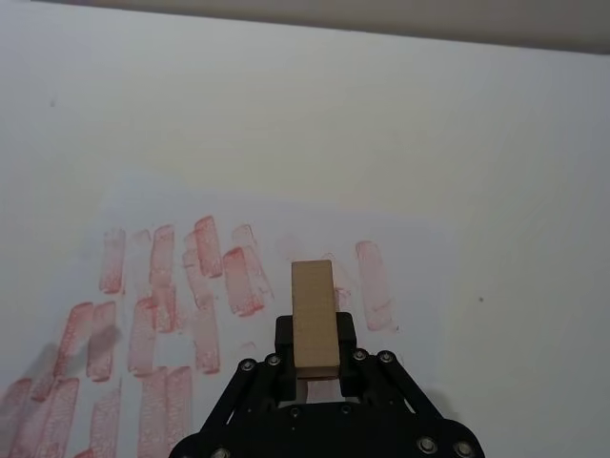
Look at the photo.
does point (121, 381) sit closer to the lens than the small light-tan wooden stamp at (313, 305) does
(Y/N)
N
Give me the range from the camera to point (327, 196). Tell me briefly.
23.6 cm or so.
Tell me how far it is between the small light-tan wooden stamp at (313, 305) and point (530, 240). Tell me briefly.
About 13.3 cm.
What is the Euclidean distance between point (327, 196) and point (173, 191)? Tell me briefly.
10.3 cm
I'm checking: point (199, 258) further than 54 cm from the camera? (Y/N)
N
